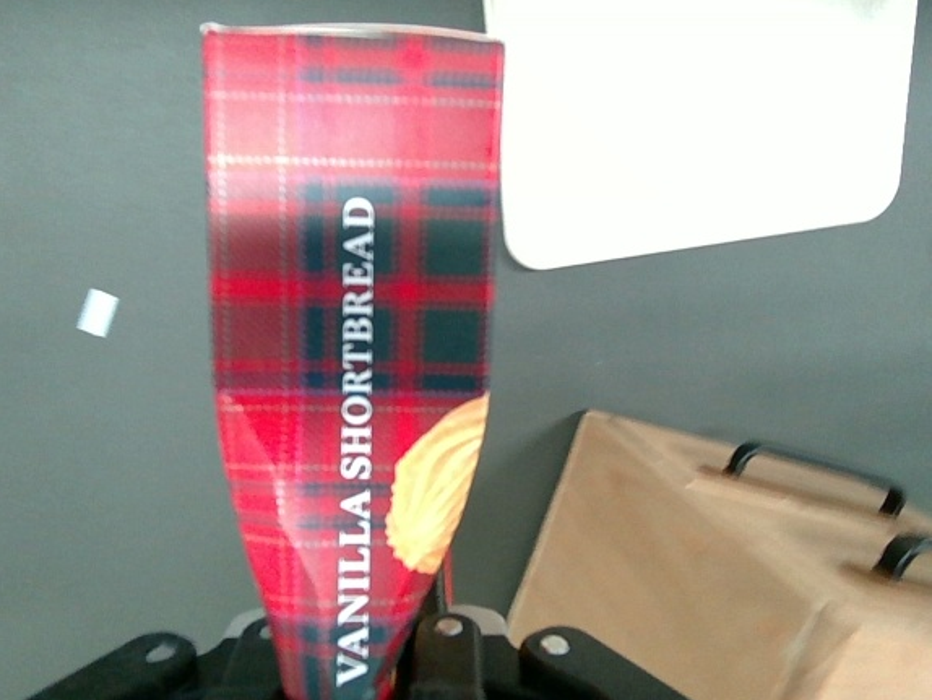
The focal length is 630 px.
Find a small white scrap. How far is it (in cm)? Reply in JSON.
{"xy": [94, 314], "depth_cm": 52.6}
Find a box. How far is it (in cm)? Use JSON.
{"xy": [354, 379], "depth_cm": 8.4}
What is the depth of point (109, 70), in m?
0.48
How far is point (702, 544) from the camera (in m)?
0.41
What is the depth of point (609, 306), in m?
0.58
